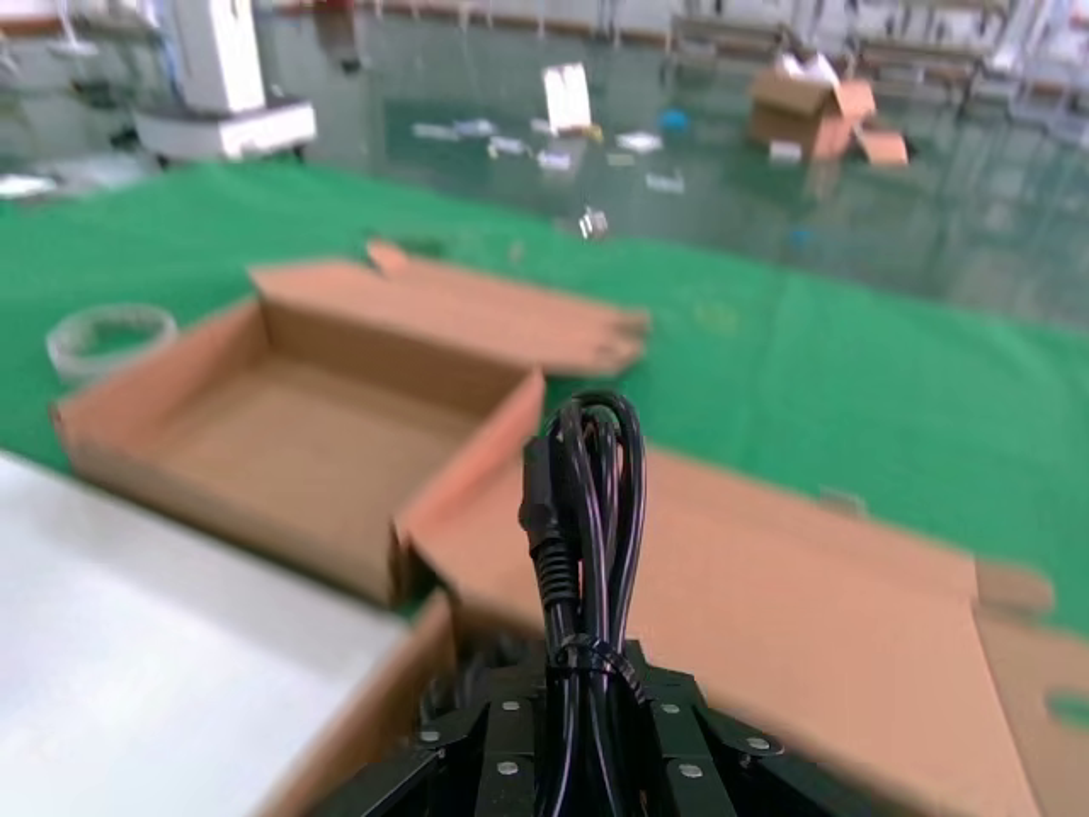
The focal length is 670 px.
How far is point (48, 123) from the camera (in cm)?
352.5
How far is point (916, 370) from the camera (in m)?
0.601
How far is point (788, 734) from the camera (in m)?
0.291
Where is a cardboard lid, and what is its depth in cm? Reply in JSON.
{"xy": [519, 331], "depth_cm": 57.9}
